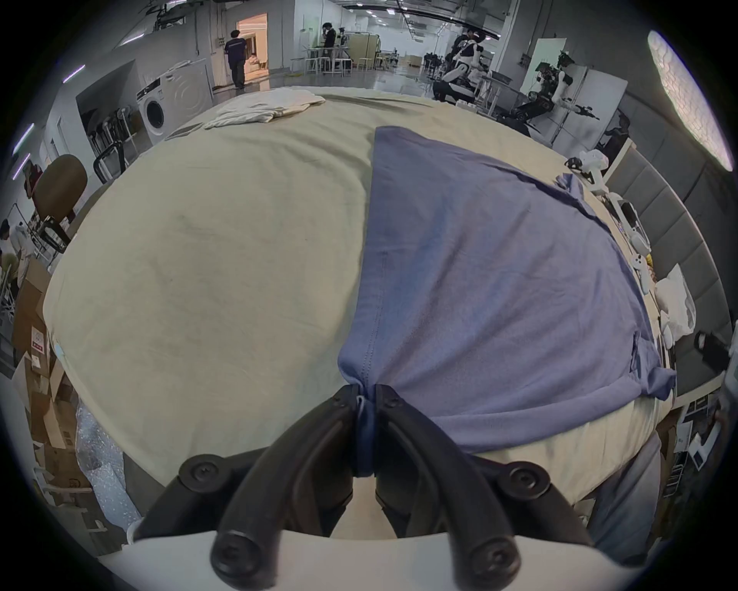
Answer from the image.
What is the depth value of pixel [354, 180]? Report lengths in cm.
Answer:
approximately 23.5 cm
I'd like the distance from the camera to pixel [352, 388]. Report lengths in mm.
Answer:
approximately 103 mm
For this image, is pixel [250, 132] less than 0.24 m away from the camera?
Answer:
no
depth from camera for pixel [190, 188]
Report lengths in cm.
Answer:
approximately 21.5 cm
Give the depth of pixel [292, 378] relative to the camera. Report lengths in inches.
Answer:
approximately 5.3 in
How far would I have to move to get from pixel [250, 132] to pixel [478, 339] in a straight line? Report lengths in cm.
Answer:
approximately 49.6 cm
